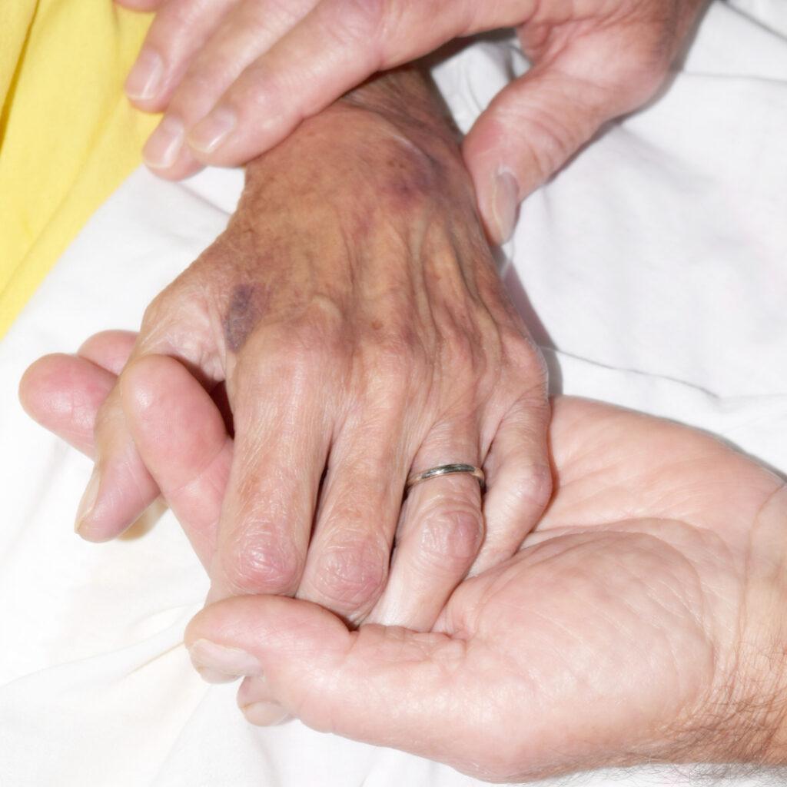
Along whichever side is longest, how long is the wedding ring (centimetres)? 2.0
